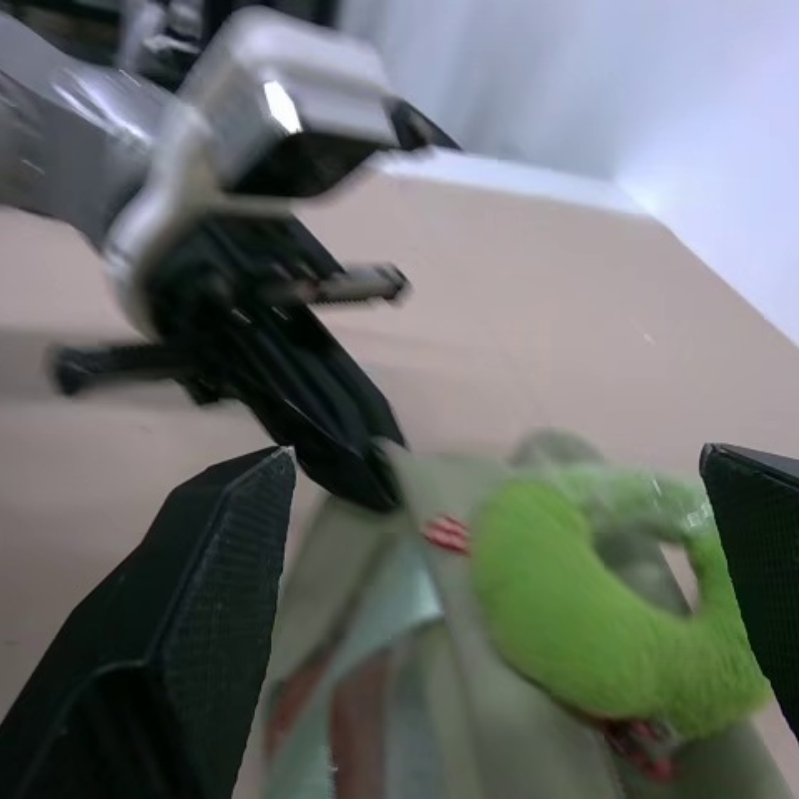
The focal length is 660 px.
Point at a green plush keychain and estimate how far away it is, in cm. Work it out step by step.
Position in the image: (608, 653)
Endpoints: (565, 470), (648, 718)
Size in pixels = sqrt((648 - 565)**2 + (718 - 470)**2) = 262 px
True size ~ 5.7 cm
Distance from the camera = focal length * true size / size in pixels = 660 * 5.7 / 262 = 14.4 cm
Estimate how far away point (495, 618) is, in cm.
14.2
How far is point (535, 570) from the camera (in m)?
0.144
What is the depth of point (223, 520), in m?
0.074
